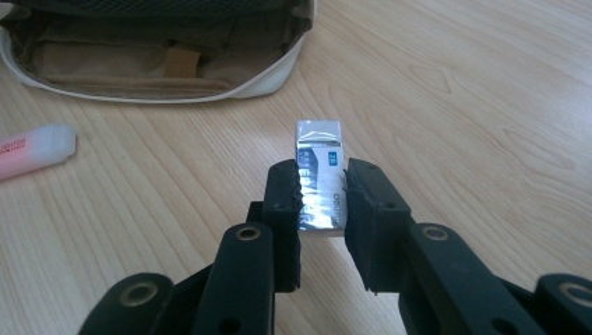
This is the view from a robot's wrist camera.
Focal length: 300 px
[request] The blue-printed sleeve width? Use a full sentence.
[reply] A grasp on the blue-printed sleeve requires a jaw opening of about 1.4 cm.
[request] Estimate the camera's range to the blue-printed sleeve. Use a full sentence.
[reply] By my estimate, the blue-printed sleeve is 9.0 cm from the camera.
